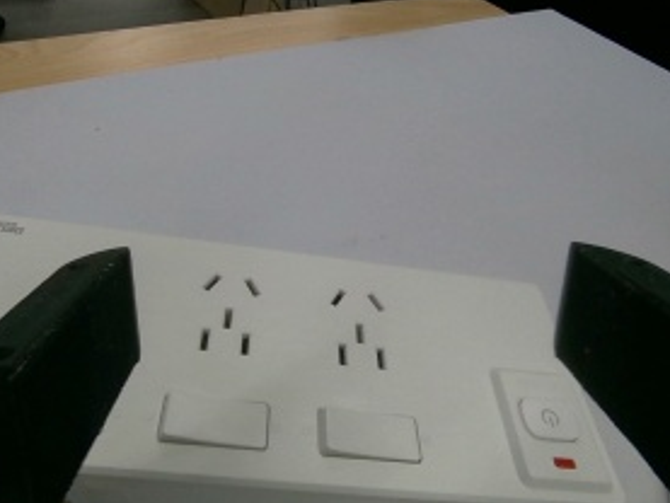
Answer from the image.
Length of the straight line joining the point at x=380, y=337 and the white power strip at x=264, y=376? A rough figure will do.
0.04 m
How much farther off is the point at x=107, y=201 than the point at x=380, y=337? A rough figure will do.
0.05 m
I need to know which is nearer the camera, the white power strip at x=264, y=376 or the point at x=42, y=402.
the point at x=42, y=402
